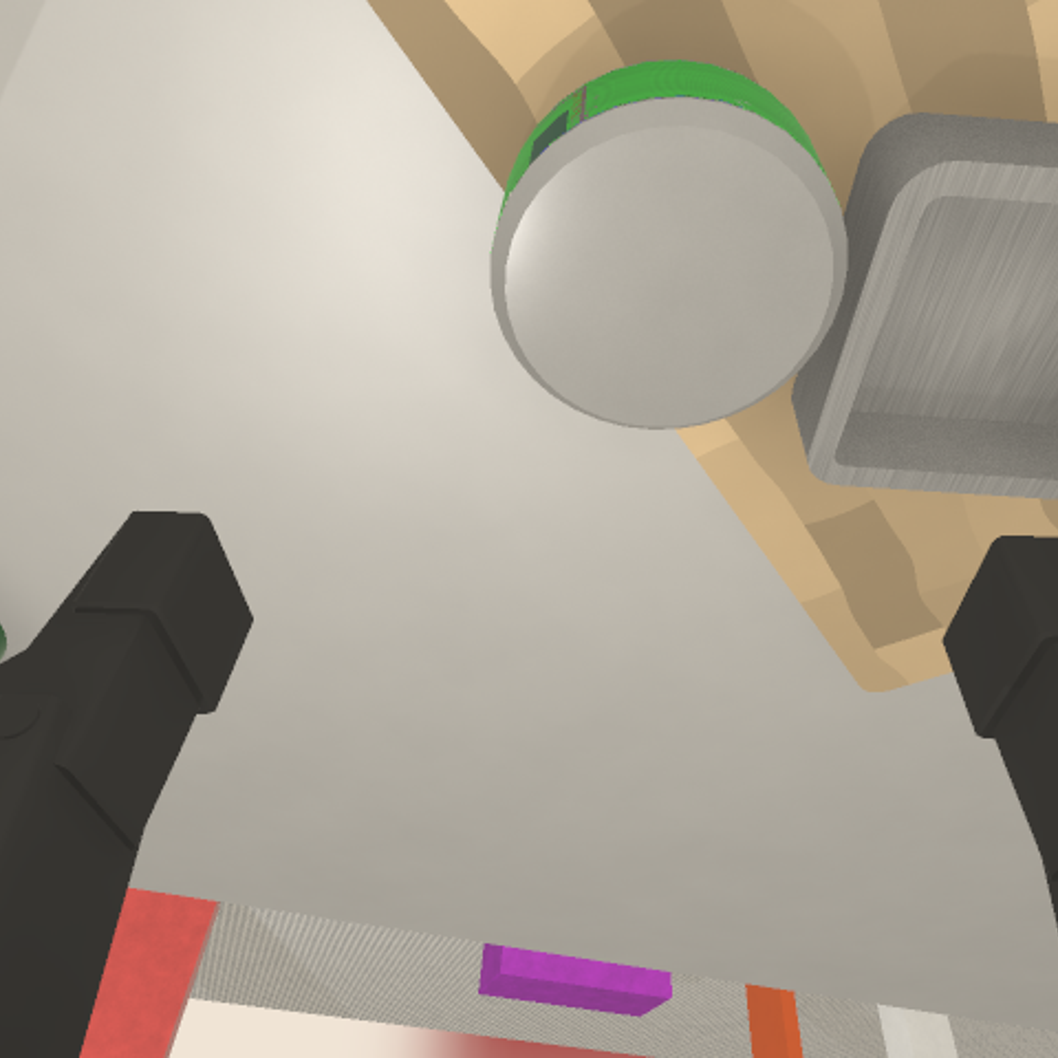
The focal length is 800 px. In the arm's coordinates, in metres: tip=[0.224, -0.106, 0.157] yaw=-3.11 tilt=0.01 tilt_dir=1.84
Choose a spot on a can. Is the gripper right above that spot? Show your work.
Can: at (666, 247)
Spot straight below the gripper: (605, 249)
Error right in the picture ≈ 0.014 m
Error up in the picture ≈ 0.001 m
Picture right, in the arm's axes = (cos(yaw), sin(yaw)) = (cos(-3.11), sin(-3.11)) = (-1.000, -0.032)
Picture up, in the arm's axes = (-sin(yaw), cos(yaw)) = (0.032, -1.000)
Move = error right × picture right + error up × picture up = 0.014 × (-1.000, -0.032) + 0.001 × (0.032, -1.000) = (-0.014, -0.001) m
Goal = tip + move = (0.224, -0.106) + (-0.014, -0.001) = (0.210, -0.107) m
Distance to move = √((-0.014)² + (-0.001)²) = 0.014 m
Lined up (within 0.02 m)? 0.014 < 0.02, so yes
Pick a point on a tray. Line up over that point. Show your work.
Tray: at (1030, 300)
Spot straight below the gripper: (605, 249)
Error right in the picture ≈ 0.119 m
Error up in the picture ≈ -0.028 m
Picture right, in the arm's axes = (cos(yaw), sin(yaw)) = (cos(-3.11), sin(-3.11)) = (-1.000, -0.032)
Picture up, in the arm's axes = (-sin(yaw), cos(yaw)) = (0.032, -1.000)
Move = error right × picture right + error up × picture up = 0.119 × (-1.000, -0.032) + (-0.028) × (0.032, -1.000) = (-0.120, 0.024) m
Goal = tip + move = (0.224, -0.106) + (-0.120, 0.024) = (0.104, -0.082) m
Distance to move = √((-0.120)² + 0.024²) = 0.122 m
Already lined up (within 0.02 m)? 0.122 ≥ 0.02, so no
